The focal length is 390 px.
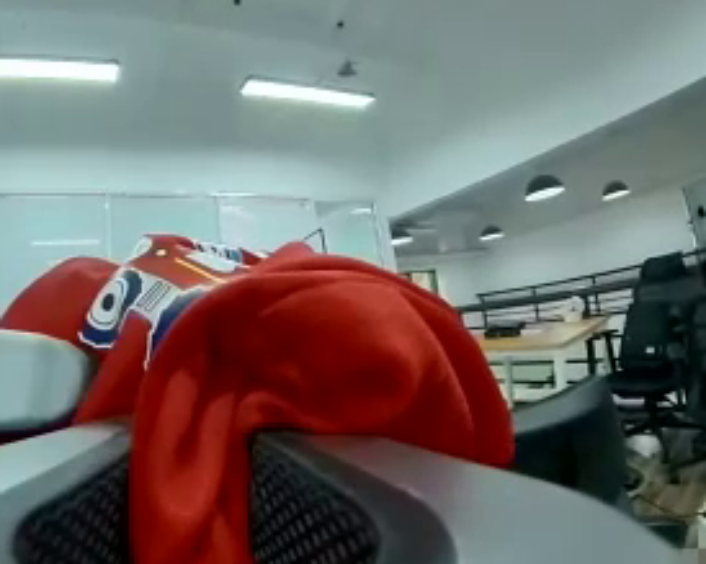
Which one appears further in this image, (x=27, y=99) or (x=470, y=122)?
(x=470, y=122)

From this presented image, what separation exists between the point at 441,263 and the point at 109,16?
8.007 metres

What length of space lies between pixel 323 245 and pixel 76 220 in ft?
7.505

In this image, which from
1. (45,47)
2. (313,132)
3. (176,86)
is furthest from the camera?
(313,132)

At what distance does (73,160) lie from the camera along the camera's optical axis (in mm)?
2900

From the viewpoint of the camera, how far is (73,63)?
5.949ft

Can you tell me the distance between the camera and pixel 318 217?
4.554 meters

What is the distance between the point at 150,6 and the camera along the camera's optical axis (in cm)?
246.7

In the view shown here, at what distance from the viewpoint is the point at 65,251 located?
2.816 metres

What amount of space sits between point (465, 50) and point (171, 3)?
10.067 ft

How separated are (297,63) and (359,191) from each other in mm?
1835

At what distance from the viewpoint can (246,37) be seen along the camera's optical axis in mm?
3041

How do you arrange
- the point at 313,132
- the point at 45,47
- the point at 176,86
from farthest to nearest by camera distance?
the point at 313,132 > the point at 176,86 > the point at 45,47

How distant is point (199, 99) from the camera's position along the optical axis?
3.653 m

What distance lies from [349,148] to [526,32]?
2437 mm

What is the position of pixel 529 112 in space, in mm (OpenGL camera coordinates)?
(1725, 1484, -3567)

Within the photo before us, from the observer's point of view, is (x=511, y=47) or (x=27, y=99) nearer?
(x=27, y=99)

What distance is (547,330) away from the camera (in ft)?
9.915

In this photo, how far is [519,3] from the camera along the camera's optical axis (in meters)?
3.362

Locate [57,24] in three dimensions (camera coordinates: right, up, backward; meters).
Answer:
(-2.264, 2.131, -2.092)

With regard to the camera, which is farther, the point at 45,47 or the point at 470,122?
the point at 470,122

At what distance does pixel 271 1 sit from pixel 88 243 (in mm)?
2838

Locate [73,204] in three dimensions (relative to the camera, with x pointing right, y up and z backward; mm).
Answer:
(-2524, 669, -2883)
